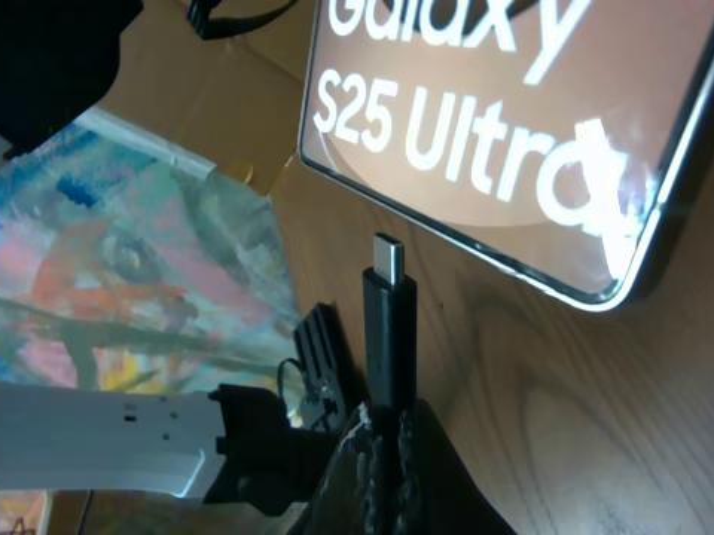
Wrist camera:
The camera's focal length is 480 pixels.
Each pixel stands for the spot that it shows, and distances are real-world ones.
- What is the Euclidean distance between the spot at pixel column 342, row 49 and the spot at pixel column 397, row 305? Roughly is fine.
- Straight line: 0.05 metres.
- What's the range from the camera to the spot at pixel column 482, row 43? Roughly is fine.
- About 0.06 metres.
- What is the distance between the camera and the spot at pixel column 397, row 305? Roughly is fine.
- Depth: 0.09 metres.
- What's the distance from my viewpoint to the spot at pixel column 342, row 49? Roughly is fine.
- Depth: 0.09 metres.
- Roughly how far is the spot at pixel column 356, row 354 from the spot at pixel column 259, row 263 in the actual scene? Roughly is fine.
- roughly 0.52 metres
